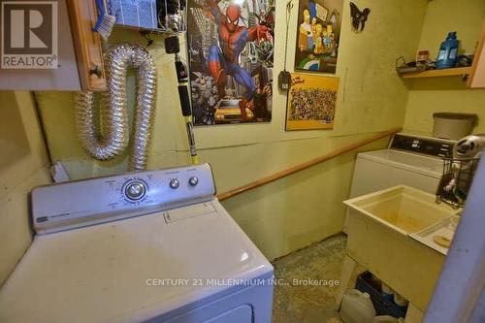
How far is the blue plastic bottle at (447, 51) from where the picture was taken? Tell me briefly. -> I'd say 64.7 in.
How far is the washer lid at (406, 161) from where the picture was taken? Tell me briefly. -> I'd say 67.5 in.
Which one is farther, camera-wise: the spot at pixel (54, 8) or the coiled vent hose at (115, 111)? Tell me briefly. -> The coiled vent hose at (115, 111), it's more distant.
